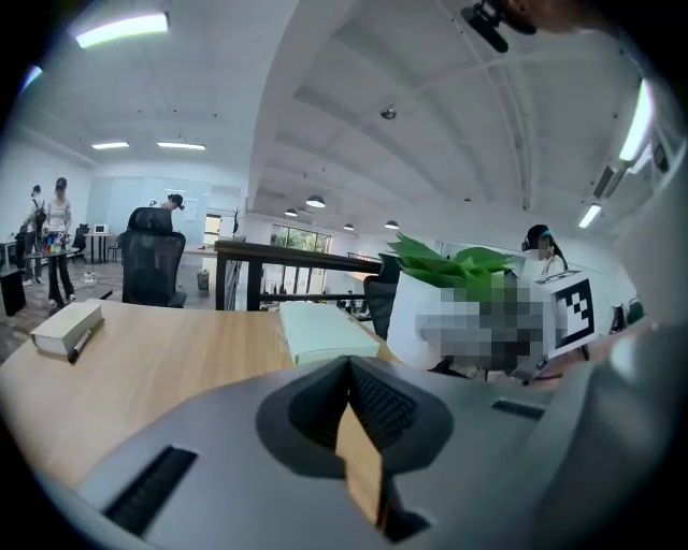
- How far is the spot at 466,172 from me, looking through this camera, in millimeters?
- 3053 mm
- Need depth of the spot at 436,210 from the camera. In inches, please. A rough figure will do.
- 203 in
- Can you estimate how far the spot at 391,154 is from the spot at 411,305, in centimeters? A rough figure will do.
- 446 cm
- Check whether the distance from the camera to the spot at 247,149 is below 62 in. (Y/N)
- N
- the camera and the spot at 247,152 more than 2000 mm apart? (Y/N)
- Y
